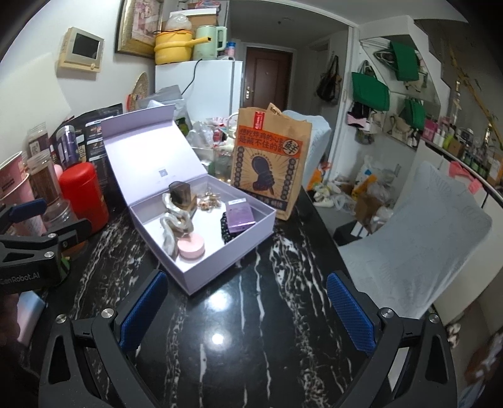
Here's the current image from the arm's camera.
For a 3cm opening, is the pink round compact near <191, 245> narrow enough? No
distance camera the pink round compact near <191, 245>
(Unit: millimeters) Depth: 333mm.
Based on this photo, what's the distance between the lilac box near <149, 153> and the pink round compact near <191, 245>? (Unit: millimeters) approx 270mm
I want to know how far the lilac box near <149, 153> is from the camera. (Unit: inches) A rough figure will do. Maybe 17in.
